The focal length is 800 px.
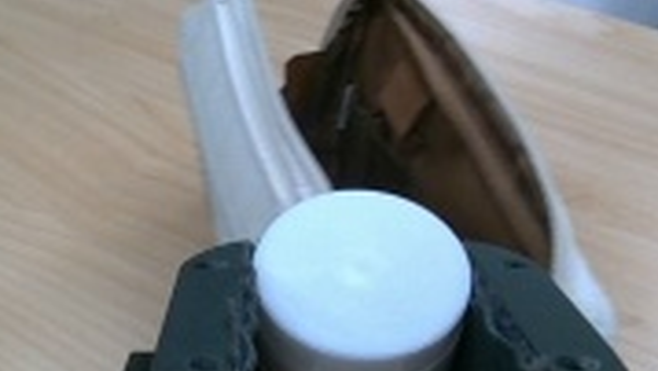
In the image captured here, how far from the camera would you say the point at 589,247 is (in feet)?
1.14

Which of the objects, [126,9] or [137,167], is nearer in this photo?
[137,167]

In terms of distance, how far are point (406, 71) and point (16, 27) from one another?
1.003 ft

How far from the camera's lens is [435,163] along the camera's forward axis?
263 millimetres

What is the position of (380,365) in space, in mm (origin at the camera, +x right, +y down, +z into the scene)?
(5, 20, 85)

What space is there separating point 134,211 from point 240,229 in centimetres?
16.8

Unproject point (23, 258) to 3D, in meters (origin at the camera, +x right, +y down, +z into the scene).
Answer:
(-0.129, 0.031, 0.329)

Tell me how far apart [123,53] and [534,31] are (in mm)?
246

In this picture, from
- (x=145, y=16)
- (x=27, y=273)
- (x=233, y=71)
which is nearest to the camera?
(x=233, y=71)

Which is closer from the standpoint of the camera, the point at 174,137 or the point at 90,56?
the point at 174,137

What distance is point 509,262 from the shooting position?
0.342ft

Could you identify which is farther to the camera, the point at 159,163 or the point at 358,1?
the point at 159,163

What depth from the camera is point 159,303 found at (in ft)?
1.02

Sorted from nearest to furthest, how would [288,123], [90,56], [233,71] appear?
1. [288,123]
2. [233,71]
3. [90,56]

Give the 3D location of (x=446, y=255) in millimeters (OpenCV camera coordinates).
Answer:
(14, 8, 95)

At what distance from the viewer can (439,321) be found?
0.09 m

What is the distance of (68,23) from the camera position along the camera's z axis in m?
0.49

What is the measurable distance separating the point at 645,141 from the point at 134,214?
0.834 ft

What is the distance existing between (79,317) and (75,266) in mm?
29

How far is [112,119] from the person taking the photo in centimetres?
41.3

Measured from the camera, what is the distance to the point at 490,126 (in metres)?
0.24

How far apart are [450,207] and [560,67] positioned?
0.24 meters

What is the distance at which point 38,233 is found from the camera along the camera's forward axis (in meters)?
0.34
